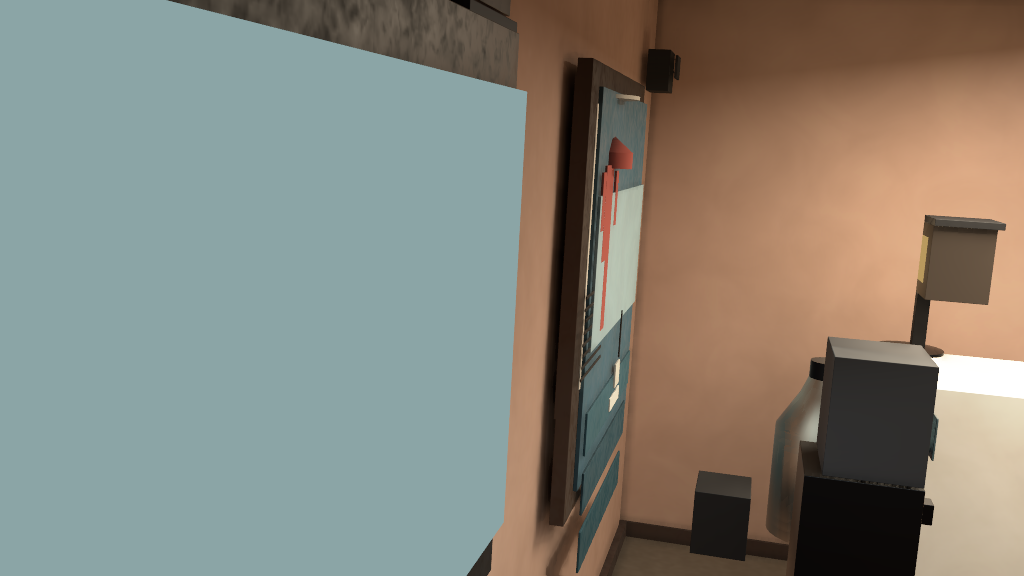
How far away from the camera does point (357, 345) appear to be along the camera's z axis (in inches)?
43.89

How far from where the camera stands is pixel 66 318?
63.4 cm

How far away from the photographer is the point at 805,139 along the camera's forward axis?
15.143ft

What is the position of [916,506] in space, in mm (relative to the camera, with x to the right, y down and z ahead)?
(905, 489, 2145)

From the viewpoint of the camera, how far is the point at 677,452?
4984 millimetres

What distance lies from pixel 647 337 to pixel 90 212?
14.485 ft

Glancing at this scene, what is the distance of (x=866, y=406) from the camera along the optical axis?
215.7 cm

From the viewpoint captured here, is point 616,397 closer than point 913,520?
No

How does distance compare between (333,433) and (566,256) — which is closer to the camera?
(333,433)

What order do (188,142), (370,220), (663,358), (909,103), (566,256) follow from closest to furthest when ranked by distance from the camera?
(188,142)
(370,220)
(566,256)
(909,103)
(663,358)

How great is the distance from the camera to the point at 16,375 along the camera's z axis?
59.5 centimetres

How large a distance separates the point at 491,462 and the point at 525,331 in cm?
77.5

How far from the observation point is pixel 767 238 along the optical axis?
4723 millimetres

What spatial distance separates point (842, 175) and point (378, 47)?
387.2 centimetres

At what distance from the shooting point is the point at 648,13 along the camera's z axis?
438.2 centimetres

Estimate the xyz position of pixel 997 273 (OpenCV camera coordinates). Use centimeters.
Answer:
(227.1, -6.8, 448.3)

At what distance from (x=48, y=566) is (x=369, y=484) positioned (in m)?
0.571

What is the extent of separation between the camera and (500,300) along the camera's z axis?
5.701 feet

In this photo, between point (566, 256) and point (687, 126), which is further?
point (687, 126)

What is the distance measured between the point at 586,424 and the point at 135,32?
8.049 ft

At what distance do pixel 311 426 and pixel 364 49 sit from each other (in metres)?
0.435

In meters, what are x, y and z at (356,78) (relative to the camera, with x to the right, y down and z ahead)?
(-0.170, -0.228, 1.045)

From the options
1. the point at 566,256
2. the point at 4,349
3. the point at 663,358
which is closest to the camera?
the point at 4,349
